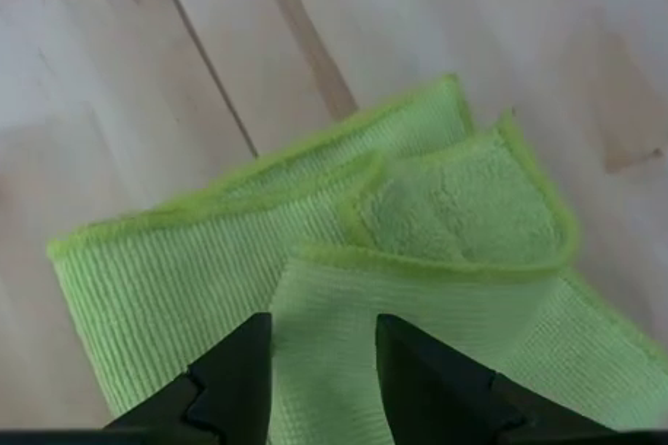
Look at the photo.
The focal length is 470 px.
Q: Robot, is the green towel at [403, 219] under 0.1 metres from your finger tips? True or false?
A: True
